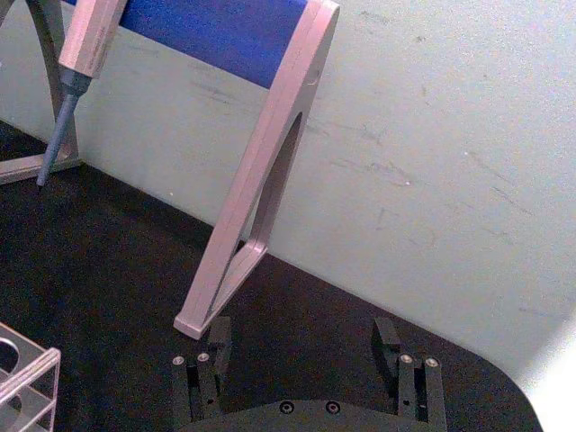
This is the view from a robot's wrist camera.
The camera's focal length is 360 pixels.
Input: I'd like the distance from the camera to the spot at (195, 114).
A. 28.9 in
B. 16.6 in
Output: B
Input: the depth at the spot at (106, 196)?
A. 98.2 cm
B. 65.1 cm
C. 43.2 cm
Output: C
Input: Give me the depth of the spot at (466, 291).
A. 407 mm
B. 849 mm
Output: A
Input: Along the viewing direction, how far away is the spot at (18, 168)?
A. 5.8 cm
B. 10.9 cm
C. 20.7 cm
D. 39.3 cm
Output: D
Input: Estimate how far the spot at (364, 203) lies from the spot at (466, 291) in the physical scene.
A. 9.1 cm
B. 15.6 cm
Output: B
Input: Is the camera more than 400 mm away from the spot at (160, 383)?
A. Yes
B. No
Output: B
